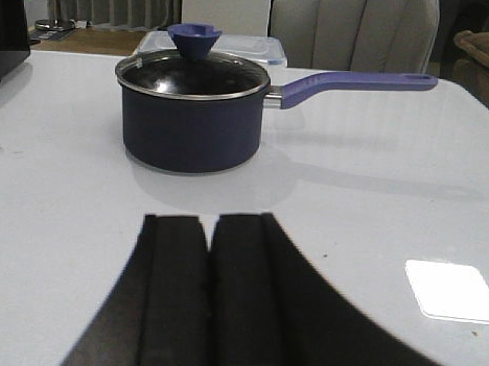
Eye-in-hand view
For the blue bowl near 194,40, the width is 46 millimetres.
As far as I can tell, the blue bowl near 194,40 is 549 millimetres from the camera.
